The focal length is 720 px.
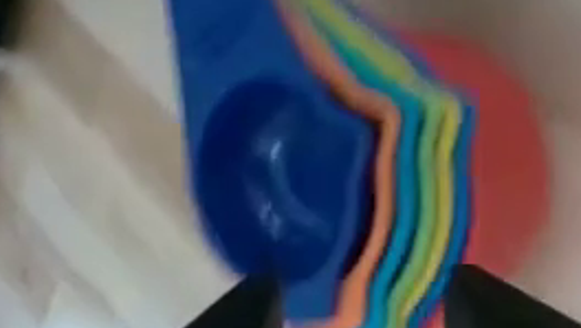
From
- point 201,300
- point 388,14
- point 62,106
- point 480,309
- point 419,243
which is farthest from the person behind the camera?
point 62,106

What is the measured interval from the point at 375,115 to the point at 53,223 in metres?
0.271

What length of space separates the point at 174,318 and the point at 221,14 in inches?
7.02

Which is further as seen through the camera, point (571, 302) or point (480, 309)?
point (571, 302)

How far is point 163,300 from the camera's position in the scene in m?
0.313

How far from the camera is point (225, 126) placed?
171 millimetres

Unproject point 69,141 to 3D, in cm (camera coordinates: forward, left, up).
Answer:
(35.3, 10.9, 1.1)

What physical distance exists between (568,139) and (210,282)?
0.158 metres

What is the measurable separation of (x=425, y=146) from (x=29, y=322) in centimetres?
32.7

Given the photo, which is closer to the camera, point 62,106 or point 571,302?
point 571,302

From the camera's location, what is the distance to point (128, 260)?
1.079ft

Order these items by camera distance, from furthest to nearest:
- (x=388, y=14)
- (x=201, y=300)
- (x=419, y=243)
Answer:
(x=201, y=300) → (x=388, y=14) → (x=419, y=243)

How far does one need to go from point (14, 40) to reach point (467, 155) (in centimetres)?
30.5

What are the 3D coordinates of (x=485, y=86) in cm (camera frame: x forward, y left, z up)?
(19.9, -5.4, 2.1)

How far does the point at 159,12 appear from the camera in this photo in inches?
11.63

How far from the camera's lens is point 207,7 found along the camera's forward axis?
171 mm

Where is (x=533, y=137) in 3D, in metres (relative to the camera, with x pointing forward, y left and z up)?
(0.191, -0.065, 0.007)

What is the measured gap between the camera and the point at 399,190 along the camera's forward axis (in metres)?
0.144

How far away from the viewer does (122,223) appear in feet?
1.078

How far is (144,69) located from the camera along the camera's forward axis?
1.005ft

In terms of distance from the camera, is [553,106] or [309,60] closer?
[309,60]

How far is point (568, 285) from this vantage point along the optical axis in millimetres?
189

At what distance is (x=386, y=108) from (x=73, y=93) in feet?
0.785
